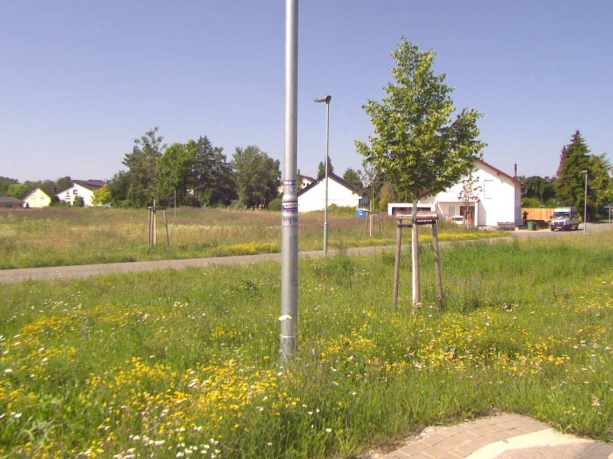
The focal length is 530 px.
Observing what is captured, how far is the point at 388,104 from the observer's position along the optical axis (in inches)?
349

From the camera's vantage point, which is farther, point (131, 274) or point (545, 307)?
point (131, 274)

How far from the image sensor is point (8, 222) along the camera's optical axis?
48.4 m

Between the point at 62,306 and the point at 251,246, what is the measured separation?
12778 mm

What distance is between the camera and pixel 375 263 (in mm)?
16437

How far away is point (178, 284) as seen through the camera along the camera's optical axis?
10.1m

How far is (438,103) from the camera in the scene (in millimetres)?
9074

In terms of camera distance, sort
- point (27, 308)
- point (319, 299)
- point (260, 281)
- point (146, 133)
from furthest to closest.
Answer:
point (146, 133), point (260, 281), point (319, 299), point (27, 308)

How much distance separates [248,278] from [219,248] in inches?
283

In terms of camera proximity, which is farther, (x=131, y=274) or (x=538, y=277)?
(x=538, y=277)

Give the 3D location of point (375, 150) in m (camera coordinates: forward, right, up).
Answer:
(8.97, 1.15, 1.27)

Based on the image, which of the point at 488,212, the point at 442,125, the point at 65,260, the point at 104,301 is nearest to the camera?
the point at 104,301

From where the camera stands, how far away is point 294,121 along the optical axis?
168 inches

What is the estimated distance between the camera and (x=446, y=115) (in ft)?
28.9

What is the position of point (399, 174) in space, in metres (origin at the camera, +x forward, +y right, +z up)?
(9.08, 1.57, 0.89)

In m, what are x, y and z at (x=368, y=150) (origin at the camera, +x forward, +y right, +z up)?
(8.97, 1.04, 1.27)

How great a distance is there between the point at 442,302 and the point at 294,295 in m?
2.89

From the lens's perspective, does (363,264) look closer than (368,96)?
No

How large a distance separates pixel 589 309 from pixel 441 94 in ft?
13.0

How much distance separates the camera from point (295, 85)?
4.24 meters

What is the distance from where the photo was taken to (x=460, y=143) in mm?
8577

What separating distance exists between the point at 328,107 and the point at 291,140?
13.1m

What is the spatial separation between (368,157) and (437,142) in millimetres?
1233
